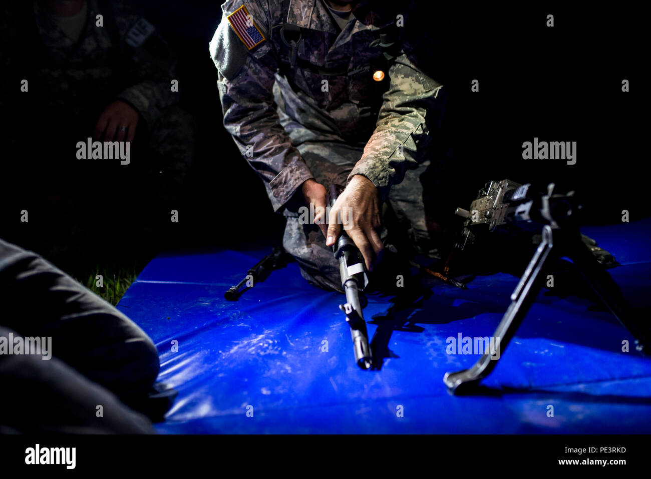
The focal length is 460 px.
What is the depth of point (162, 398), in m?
0.775
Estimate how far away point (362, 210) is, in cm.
95.9
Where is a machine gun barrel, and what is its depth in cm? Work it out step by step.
Pixel: (352, 289)
Edge pixels: (335, 184), (365, 368)
Size in pixels = sqrt((365 - 335)^2 + (368 - 184)^2) = 186 px
Actual size: about 37.0 cm
Depth = focal length * actual size / size in pixels = 460 * 37.0 / 186 = 91.5 cm
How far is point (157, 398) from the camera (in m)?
0.776
